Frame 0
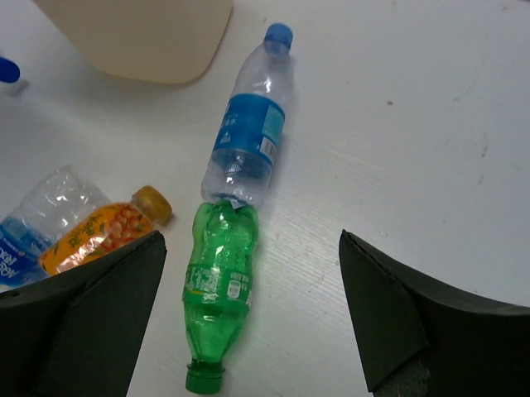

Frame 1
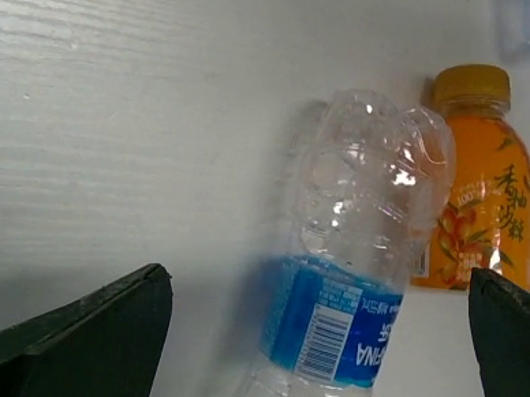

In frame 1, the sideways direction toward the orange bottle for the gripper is right.
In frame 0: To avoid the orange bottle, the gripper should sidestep right.
